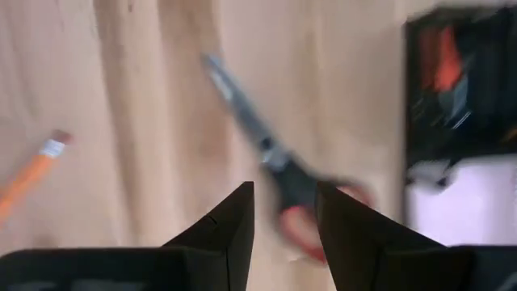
If the picture were rotated 90 degrees to the left, would the scissors at (295, 180) sit below or above the orange pencil at (35, 170)?
A: below B: above
B
If I crop the image to keep only what lies left of the gripper, will the orange pencil at (35, 170) still be in the crop?
A: no B: yes
B
